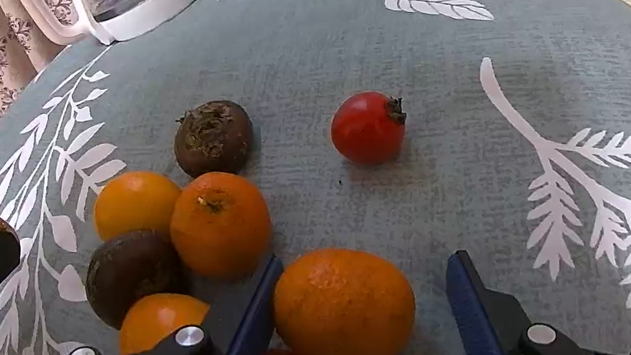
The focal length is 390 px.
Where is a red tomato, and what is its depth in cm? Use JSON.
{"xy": [367, 126], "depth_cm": 14.7}
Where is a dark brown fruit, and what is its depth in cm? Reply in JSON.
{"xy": [214, 132], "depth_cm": 16.4}
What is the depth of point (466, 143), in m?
0.155
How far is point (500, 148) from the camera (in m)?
0.150
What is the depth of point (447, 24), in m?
0.208
